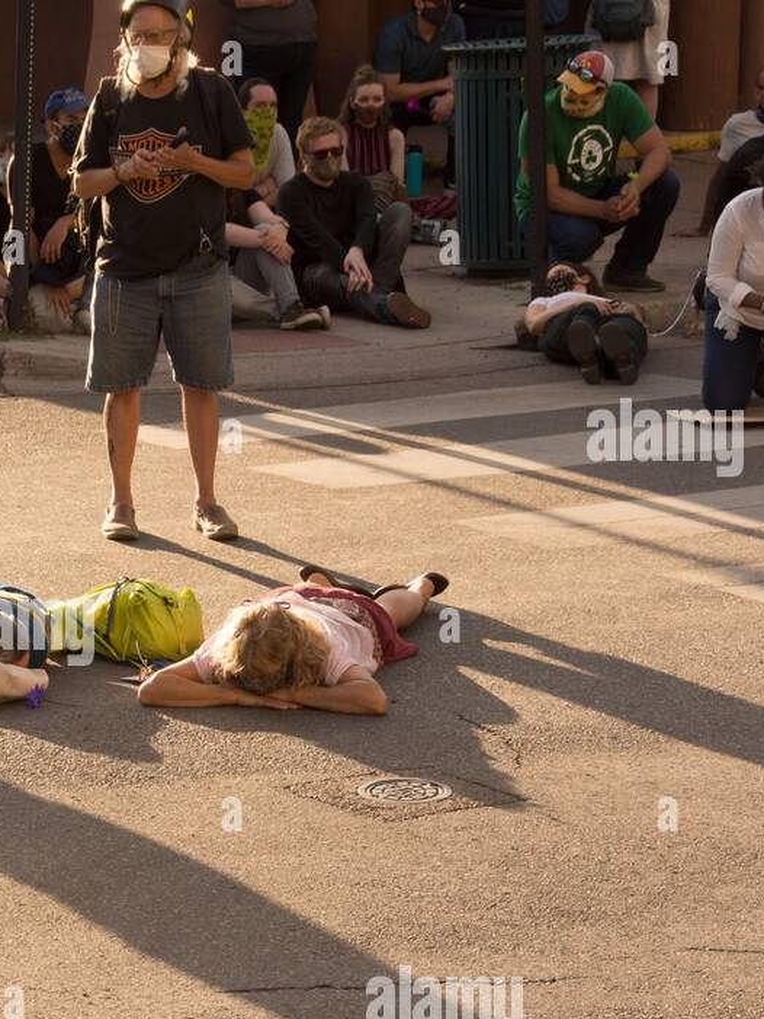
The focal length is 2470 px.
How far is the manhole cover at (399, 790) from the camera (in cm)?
741.8
